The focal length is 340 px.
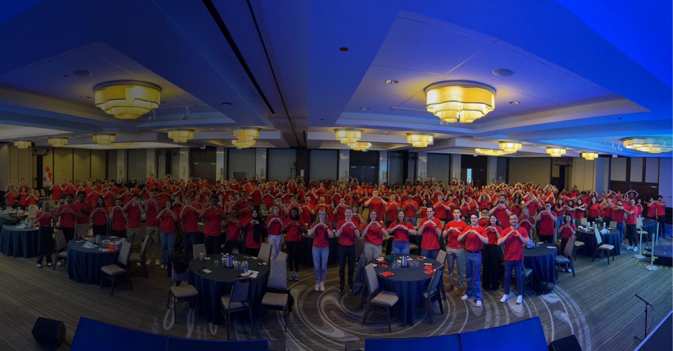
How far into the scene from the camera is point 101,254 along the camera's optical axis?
7121 mm

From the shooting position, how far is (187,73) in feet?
13.3

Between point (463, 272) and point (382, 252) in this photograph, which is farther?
point (382, 252)

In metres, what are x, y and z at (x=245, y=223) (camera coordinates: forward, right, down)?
(8.46, -2.28, 1.20)

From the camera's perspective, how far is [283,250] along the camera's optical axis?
10086 mm

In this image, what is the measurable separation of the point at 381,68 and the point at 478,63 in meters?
1.26

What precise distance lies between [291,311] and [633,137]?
1297 centimetres

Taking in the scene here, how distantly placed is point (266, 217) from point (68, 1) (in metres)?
10.2

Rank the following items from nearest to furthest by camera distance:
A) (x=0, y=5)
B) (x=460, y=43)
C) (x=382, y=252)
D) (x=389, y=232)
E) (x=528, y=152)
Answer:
(x=0, y=5)
(x=460, y=43)
(x=389, y=232)
(x=382, y=252)
(x=528, y=152)

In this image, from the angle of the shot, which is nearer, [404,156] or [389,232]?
[389,232]

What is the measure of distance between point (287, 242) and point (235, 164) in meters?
17.3

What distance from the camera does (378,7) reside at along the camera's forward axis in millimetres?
2225

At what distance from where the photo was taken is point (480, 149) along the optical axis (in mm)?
18203

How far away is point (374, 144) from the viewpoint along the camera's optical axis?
18.9m

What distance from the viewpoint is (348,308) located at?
6363mm

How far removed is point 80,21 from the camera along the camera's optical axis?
2549 mm

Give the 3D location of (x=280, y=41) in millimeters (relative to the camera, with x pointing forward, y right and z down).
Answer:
(3883, -646, -1547)

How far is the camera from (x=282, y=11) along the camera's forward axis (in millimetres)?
3086

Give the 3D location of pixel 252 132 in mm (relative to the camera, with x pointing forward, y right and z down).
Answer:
(10805, -2688, -1372)

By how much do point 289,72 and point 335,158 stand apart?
1849cm

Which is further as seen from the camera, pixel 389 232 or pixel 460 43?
pixel 389 232

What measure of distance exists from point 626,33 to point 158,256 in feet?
33.3

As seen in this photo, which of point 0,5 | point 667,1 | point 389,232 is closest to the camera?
point 0,5
